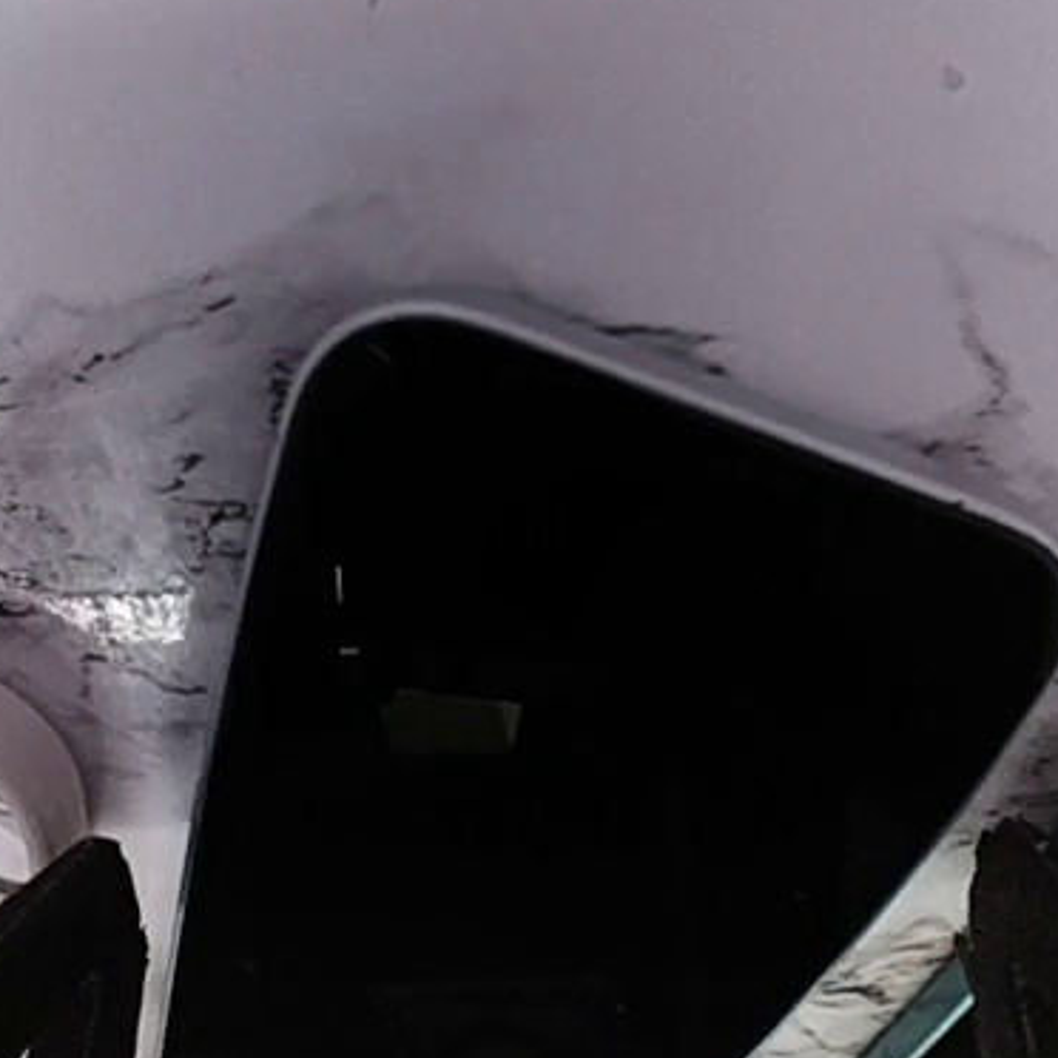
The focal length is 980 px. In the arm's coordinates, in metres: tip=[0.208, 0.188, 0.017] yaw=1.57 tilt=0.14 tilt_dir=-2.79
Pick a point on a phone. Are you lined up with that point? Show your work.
Phone: at (624, 675)
Where the gripper would land: (560, 884)
Error right in the image: about 0.006 m
Error up in the image: about 0.028 m
Image right, in the arm's axes = (cos(yaw), sin(yaw)) = (cos(1.57), sin(1.57)) = (0.001, 1.000)
Image up, in the arm's axes = (-sin(yaw), cos(yaw)) = (-1.000, 0.001)
Move = error right * image right + error up * image up = 0.006 * (0.001, 1.000) + 0.028 * (-1.000, 0.001) = (-0.028, 0.006) m
New position = tip + move = (0.208, 0.188) + (-0.028, 0.006) = (0.180, 0.194) m
Length of the move = sqrt((-0.028)^2 + 0.006^2) = 0.029 m
Lined up (within 0.02 m)? 0.029 >= 0.02, so no
